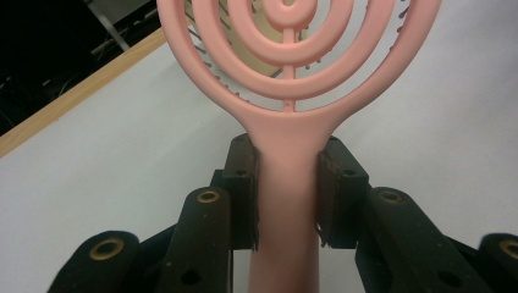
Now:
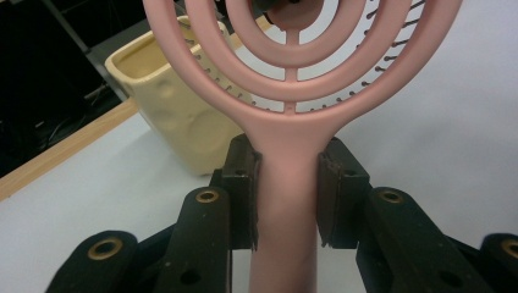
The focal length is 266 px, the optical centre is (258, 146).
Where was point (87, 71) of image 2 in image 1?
[91, 23]
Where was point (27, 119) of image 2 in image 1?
[35, 75]
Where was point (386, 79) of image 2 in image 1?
moved
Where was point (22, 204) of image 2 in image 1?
[71, 125]
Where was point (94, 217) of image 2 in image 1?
[147, 129]
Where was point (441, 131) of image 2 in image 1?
[498, 28]
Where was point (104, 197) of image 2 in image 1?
[153, 112]
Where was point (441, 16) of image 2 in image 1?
moved
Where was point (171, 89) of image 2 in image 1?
out of view
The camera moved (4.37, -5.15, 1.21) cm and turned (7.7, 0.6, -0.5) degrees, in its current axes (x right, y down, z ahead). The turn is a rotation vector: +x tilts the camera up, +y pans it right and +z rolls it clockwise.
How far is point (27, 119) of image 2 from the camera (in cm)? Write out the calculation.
Same point in image 1: (35, 75)
Lens distortion: small
Without the rotation = (35, 75) rotated by (-7.7, -0.6, 0.5) degrees = (37, 110)
Shift in x = 37 − 27 = 10 px
Pixels from centre = 37 − 258 = -221 px
Depth = (focal length × move right − pixels from centre × move ahead) ÷ shift = (266 × 4.37 − (-221) × 1.21) ÷ 10 = (1162.42 − (-267.41)) ÷ 10 = 1429.83 ÷ 10 = 143.0 cm
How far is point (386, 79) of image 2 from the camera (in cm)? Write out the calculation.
Same point in image 1: it moved, so can't triangulate
Depth by eye ≈ 6.7 cm
